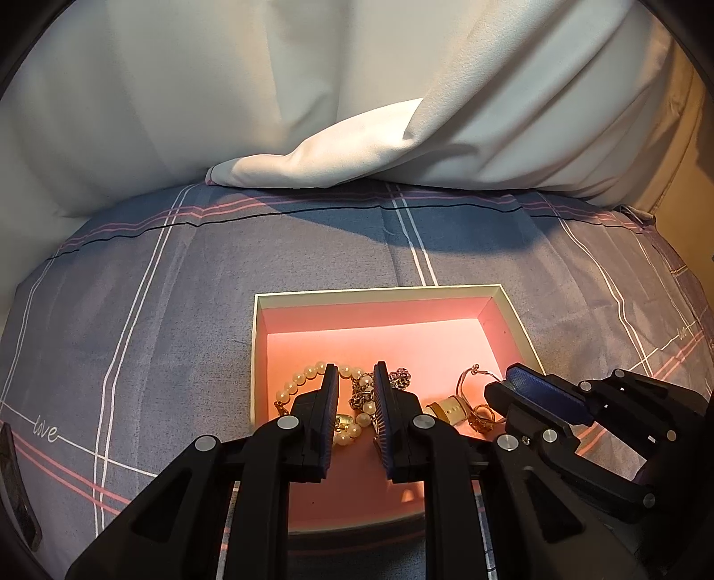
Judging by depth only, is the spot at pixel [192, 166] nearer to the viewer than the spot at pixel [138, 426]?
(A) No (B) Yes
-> (A) No
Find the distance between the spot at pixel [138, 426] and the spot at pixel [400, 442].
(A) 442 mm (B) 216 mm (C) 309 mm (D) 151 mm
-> (B) 216 mm
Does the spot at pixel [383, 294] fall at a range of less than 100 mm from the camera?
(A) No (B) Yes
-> (A) No
